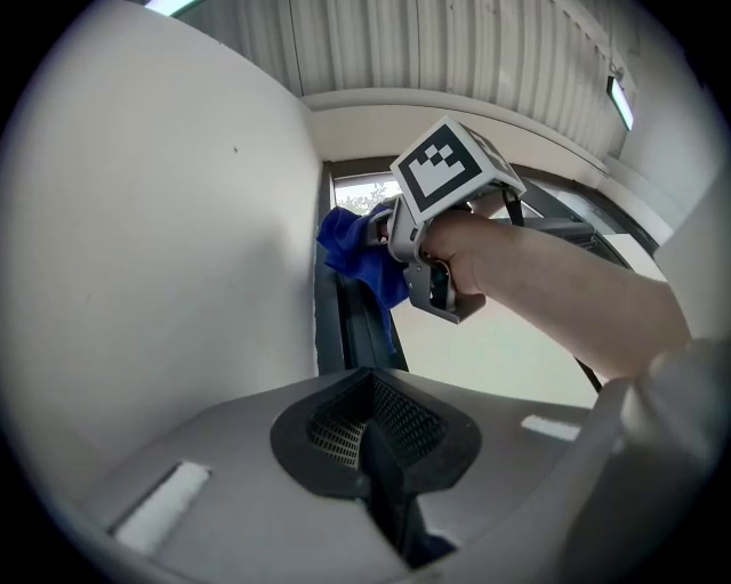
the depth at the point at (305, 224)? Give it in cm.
It's 27.5 cm away.
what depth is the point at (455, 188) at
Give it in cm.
About 9.3 cm.
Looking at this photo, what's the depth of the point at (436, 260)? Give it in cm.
Looks like 14.3 cm.
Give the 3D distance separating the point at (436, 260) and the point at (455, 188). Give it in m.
About 0.064 m.
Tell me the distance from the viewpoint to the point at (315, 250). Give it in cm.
It's 30.9 cm away.
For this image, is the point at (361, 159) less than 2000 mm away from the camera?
yes
